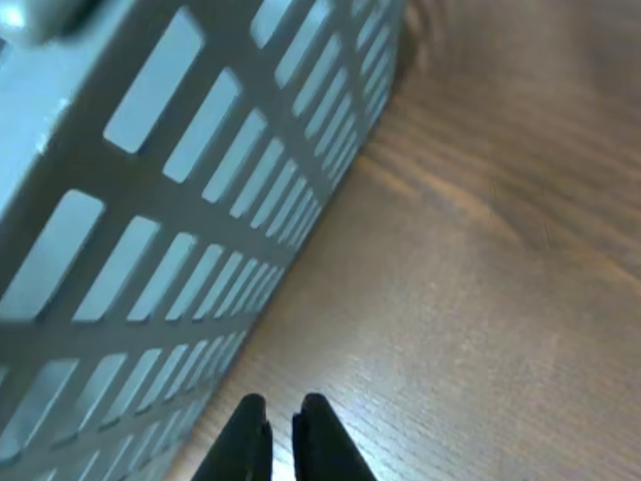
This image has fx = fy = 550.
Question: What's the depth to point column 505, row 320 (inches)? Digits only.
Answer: 11.8

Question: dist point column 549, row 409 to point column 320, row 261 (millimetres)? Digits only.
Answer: 142

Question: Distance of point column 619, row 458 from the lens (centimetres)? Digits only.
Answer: 27.8

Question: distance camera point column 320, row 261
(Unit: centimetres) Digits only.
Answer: 32.3

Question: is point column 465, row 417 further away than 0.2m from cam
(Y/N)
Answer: Y.

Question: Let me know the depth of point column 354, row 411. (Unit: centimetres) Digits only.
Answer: 30.6

